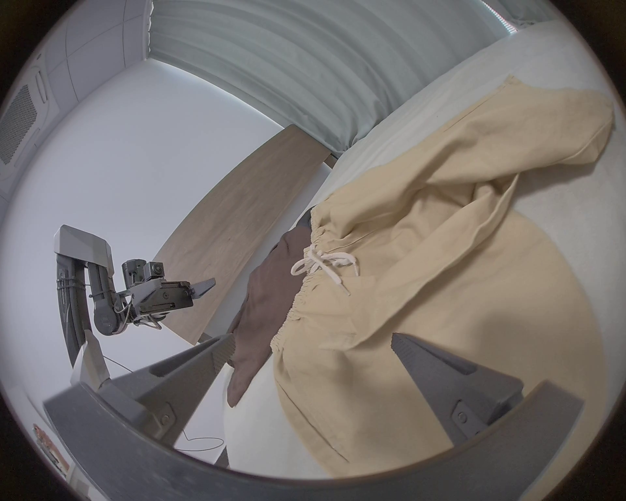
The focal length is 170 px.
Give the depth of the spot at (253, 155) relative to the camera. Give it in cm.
94.9 centimetres.

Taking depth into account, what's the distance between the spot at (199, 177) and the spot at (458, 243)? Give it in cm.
Approximately 113.8 centimetres.

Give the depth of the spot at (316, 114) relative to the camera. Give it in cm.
Its depth is about 100.2 centimetres.

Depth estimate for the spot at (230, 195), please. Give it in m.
That's 0.843 metres.

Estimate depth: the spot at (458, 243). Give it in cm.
Around 9.0 centimetres.

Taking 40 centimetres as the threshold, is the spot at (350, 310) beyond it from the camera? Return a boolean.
False

